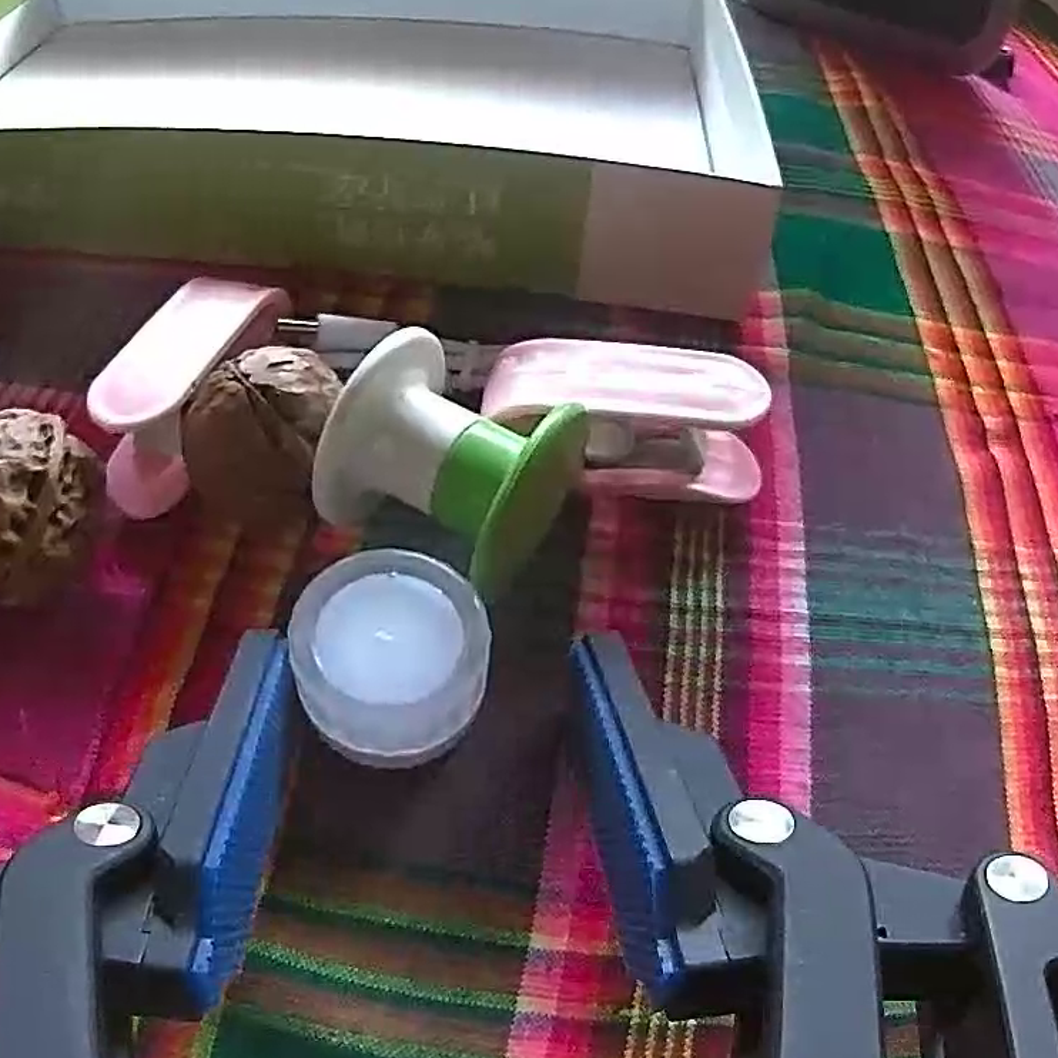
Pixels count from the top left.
Q1. Which side of the small white tealight is the open box @ (203,201) on in the image, left or right?
A1. Left

Q2. Does the open box @ (203,201) need to move down or up in the image so that it reaches the small white tealight?
A2. Down

Q3. Would the robot find the small white tealight too wide for its fingers, which open to 40 mm? True or false?
A3. False

Q4. Depth check: is the small white tealight closer to or farther from the camera than the open box @ (203,201) is? Answer closer or farther.
A4. Closer

